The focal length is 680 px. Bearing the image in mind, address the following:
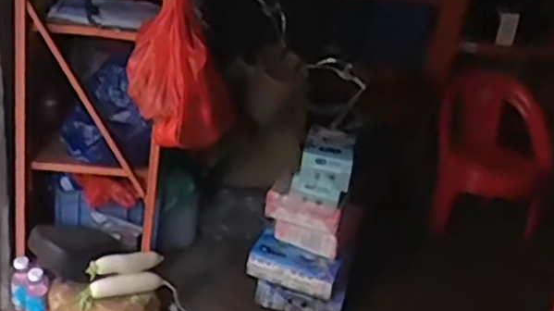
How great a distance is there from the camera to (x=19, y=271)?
2095 millimetres

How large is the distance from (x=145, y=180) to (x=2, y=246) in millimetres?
486

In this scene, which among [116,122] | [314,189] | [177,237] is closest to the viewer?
[116,122]

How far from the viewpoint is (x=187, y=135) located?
194.2 cm

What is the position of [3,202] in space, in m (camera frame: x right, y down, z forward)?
(-0.831, 0.143, 2.021)

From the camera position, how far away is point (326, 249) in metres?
2.433

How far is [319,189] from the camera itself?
229.2 cm

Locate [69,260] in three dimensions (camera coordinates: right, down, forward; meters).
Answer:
(-0.638, 0.324, 2.068)

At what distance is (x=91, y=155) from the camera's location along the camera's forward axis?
2106 millimetres

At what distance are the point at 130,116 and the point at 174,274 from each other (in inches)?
36.30

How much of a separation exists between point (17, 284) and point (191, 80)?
873mm

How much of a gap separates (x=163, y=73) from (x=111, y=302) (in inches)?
29.29

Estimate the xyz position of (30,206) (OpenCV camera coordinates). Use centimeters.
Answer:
(-77.7, 16.3, 210.9)

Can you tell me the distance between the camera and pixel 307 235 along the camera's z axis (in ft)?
8.008

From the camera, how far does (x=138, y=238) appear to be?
233.1 cm

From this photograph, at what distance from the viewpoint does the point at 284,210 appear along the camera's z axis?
2.404 m

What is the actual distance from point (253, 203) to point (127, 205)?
734mm

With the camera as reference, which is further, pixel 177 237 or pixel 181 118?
pixel 177 237

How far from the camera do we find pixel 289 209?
7.812 ft

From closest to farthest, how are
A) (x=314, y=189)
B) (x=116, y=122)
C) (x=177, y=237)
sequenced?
(x=116, y=122)
(x=314, y=189)
(x=177, y=237)

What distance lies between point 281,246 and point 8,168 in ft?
3.285

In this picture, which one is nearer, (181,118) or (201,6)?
(181,118)

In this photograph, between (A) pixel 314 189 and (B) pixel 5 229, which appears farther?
(A) pixel 314 189
